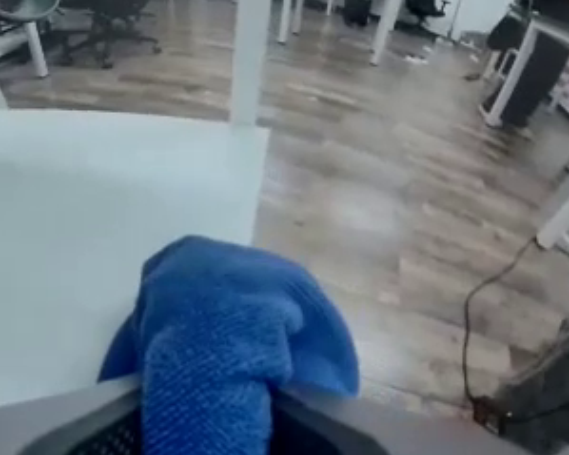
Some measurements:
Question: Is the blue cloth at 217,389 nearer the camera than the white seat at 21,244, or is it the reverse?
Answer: blue cloth

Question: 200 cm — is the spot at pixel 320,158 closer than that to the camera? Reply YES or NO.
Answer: YES

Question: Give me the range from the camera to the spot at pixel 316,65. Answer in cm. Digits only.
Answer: 181.3

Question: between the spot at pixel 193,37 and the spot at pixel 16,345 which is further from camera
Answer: spot at pixel 193,37

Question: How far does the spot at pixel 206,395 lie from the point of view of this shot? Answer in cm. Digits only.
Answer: 5.9

